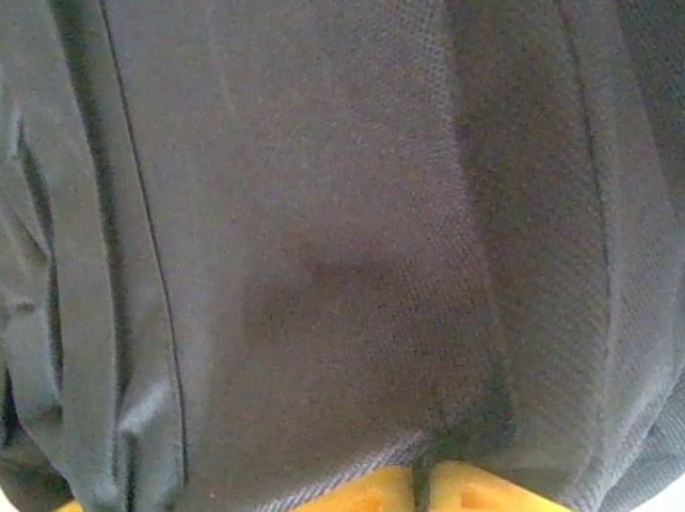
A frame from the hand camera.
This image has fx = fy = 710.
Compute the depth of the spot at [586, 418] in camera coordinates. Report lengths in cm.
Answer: 9.0 centimetres.
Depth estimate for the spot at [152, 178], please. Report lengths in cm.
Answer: 22.0 centimetres.
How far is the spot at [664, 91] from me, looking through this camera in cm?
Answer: 11.6 centimetres.
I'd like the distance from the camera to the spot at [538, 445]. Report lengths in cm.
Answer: 9.2 centimetres.
